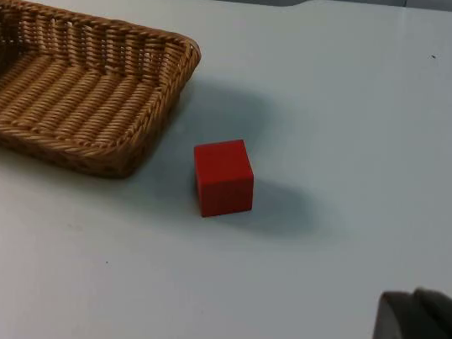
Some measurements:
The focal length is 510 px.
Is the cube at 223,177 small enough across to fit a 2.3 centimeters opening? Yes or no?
no
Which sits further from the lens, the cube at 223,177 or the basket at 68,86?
the basket
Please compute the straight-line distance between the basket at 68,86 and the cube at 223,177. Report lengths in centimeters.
27.3 centimeters
